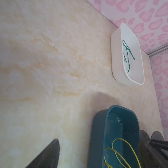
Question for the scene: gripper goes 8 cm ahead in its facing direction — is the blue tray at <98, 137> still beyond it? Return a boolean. true
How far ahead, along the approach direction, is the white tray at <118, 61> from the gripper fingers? around 0.310 m
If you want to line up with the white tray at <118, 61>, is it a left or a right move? right
